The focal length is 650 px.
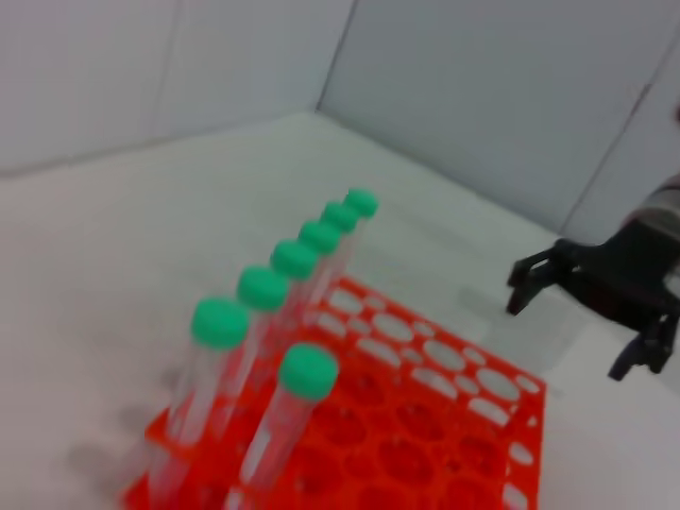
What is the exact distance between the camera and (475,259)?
2.278 ft

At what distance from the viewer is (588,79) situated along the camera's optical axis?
803 millimetres

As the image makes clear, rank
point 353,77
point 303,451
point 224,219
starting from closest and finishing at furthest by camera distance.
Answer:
point 303,451, point 224,219, point 353,77

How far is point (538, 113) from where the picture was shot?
2.742 ft

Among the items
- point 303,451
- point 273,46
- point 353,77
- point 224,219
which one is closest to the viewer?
point 303,451

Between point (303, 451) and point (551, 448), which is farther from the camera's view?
point (551, 448)

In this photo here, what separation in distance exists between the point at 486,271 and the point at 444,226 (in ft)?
0.285

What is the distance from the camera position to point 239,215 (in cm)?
56.6

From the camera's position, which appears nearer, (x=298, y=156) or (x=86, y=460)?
(x=86, y=460)

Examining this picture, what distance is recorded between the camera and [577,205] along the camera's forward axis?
857 millimetres

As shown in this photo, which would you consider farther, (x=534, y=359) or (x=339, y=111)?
(x=339, y=111)

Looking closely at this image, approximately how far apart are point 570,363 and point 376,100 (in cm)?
47.7

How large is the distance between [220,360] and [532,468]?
191 millimetres

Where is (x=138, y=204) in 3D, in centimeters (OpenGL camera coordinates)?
(-15.4, 4.2, -51.5)

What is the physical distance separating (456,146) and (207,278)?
1.714ft

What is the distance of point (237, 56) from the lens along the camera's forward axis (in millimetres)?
671

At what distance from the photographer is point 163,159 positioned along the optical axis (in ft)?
1.961

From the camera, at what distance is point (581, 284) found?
0.448 m

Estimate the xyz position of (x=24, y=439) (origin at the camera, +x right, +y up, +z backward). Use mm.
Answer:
(-141, -83, -300)

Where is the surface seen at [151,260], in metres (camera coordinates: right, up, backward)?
(-0.128, -0.002, -0.457)

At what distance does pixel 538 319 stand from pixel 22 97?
48.0 cm

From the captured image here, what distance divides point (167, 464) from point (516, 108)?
2.322ft

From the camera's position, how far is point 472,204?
0.847 meters
